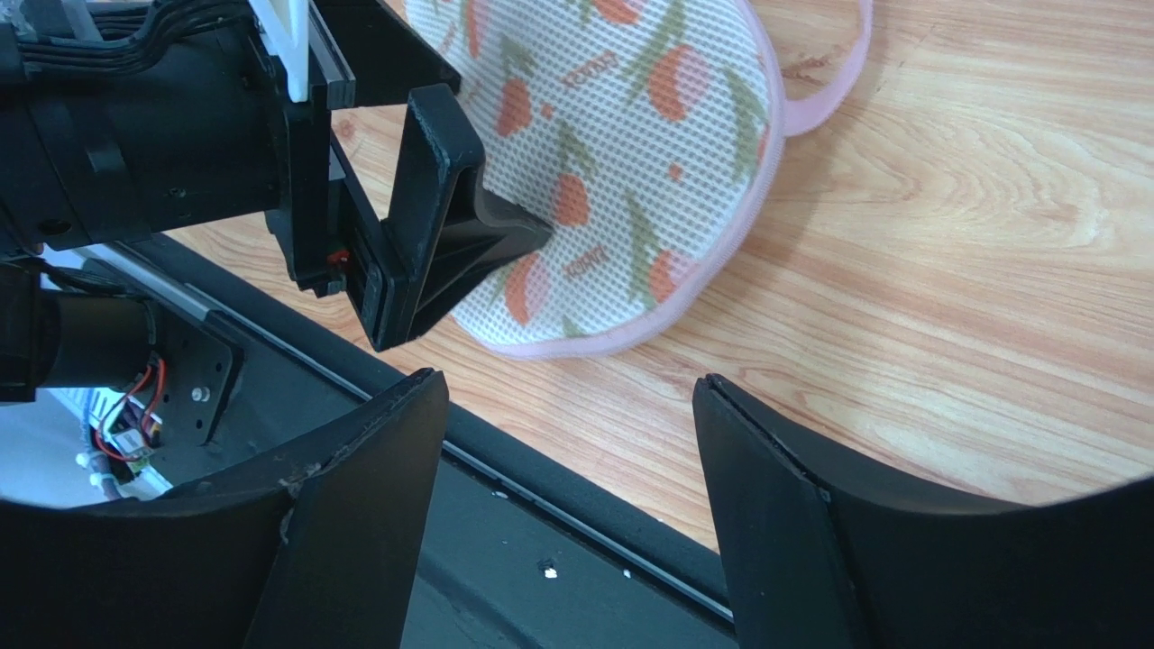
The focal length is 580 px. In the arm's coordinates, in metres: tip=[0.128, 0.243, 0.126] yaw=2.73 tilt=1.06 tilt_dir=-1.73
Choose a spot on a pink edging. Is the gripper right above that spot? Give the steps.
Pink edging: pixel (732, 237)
Going straight down, the gripper lands at: (682, 392)
Gap right in the picture ~ 0.031 m
Gap up in the picture ~ 0.055 m
Picture right, in the arm's axes = (cos(yaw), sin(yaw)) = (cos(2.73), sin(2.73)) = (-0.916, 0.400)
Picture up, in the arm's axes = (-sin(yaw), cos(yaw)) = (-0.400, -0.916)
Move = gap right * picture right + gap up * picture up = 0.031 * (-0.916, 0.400) + 0.055 * (-0.400, -0.916) = (-0.050, -0.038) m
Target = tip + move = (0.128, 0.243) + (-0.050, -0.038) = (0.078, 0.205) m
Distance to move = sqrt((-0.050)**2 + (-0.038)**2) = 0.063 m
Lined up (within 0.02 m)? 0.063 >= 0.02, so no
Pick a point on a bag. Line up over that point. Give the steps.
Bag: pixel (636, 149)
Going straight down, the gripper lands at: (682, 392)
Gap right in the picture ~ -0.001 m
Gap up in the picture ~ 0.090 m
Picture right, in the arm's axes = (cos(yaw), sin(yaw)) = (cos(2.73), sin(2.73)) = (-0.916, 0.400)
Picture up, in the arm's axes = (-sin(yaw), cos(yaw)) = (-0.400, -0.916)
Move = gap right * picture right + gap up * picture up = -0.001 * (-0.916, 0.400) + 0.090 * (-0.400, -0.916) = (-0.035, -0.083) m
Target = tip + move = (0.128, 0.243) + (-0.035, -0.083) = (0.093, 0.160) m
Distance to move = sqrt((-0.035)**2 + (-0.083)**2) = 0.090 m
Already lined up (within 0.02 m)? 0.090 >= 0.02, so no
